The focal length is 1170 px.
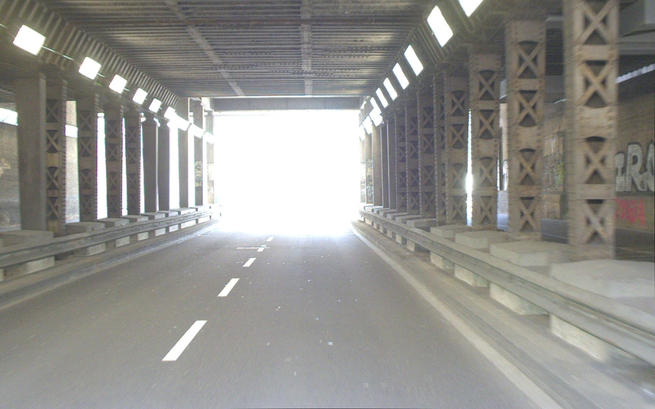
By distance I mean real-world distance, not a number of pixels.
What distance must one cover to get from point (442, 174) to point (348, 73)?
7077 mm

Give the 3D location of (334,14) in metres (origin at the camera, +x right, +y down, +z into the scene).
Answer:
(0.16, -3.40, 21.45)

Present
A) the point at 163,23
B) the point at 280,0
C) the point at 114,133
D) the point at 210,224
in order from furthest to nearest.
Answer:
the point at 210,224
the point at 114,133
the point at 163,23
the point at 280,0

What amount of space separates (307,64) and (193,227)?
12.2 meters

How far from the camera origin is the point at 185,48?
1056 inches

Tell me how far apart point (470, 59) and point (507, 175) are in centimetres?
367

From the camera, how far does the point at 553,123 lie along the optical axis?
14481 mm

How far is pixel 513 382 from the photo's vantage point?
362 inches

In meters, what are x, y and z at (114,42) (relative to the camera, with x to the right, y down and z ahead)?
(-4.58, -3.41, 25.36)

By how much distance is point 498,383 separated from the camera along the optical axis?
30.5 ft

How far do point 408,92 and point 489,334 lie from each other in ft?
65.3

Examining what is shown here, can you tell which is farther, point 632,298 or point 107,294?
point 107,294

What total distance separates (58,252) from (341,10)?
6544 millimetres

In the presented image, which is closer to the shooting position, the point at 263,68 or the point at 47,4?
the point at 47,4

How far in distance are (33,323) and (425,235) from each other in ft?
38.9

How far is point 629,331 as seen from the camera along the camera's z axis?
8.01 metres

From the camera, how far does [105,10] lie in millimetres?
20879

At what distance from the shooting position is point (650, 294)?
847cm

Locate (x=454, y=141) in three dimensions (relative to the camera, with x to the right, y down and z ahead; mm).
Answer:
(2388, -1075, 21517)

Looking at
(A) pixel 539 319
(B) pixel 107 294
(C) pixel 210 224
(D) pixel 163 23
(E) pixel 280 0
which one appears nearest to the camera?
(A) pixel 539 319

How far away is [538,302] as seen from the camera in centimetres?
1096

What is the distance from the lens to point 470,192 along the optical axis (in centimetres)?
2151

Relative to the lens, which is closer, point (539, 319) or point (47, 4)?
point (539, 319)
